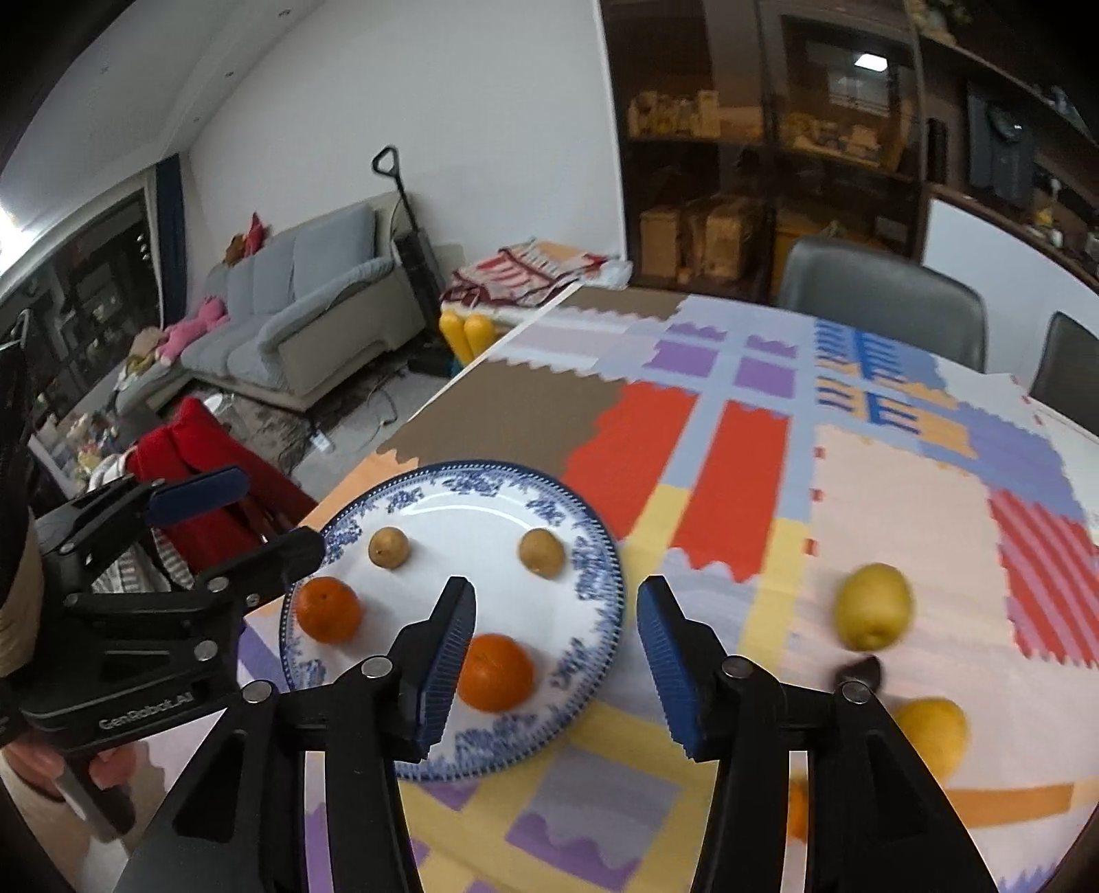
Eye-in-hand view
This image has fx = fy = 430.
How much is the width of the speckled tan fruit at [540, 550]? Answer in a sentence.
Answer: The breadth of the speckled tan fruit at [540, 550] is about 2.8 cm.
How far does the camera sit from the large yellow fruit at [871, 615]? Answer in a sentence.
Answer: The large yellow fruit at [871, 615] appears at a camera distance of 15.5 cm.
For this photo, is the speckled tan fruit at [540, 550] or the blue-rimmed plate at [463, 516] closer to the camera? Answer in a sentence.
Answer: The speckled tan fruit at [540, 550] and the blue-rimmed plate at [463, 516] differ in depth, and the closer of them is the speckled tan fruit.
